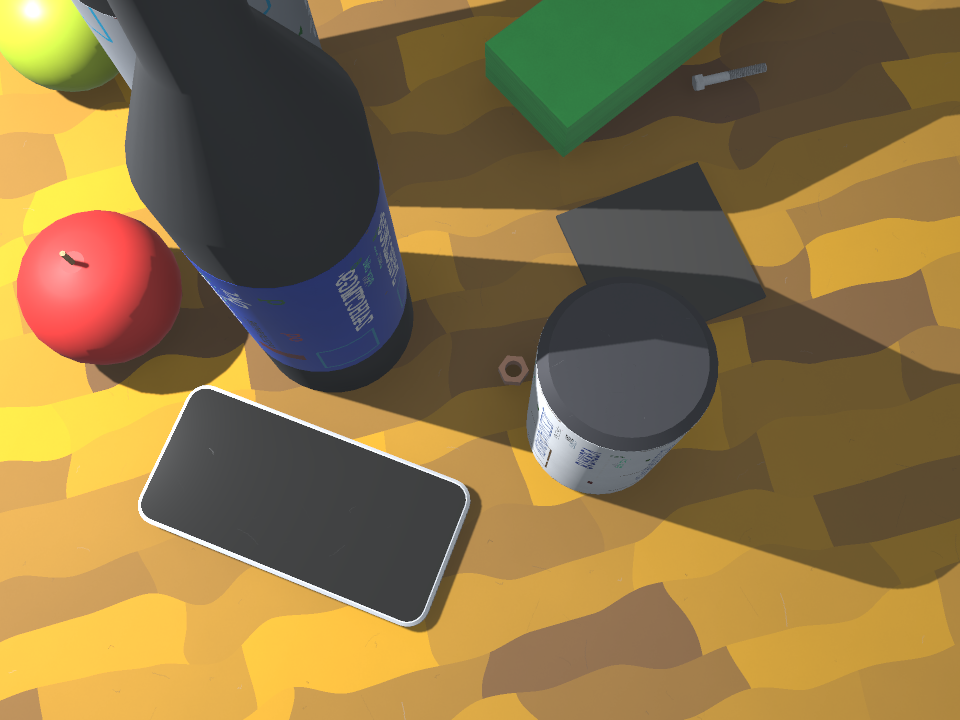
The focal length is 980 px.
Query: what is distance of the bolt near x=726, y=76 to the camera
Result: About 512 mm
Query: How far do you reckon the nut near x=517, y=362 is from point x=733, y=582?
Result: About 143 mm
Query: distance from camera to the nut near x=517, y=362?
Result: About 472 mm
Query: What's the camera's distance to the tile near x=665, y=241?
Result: About 491 mm
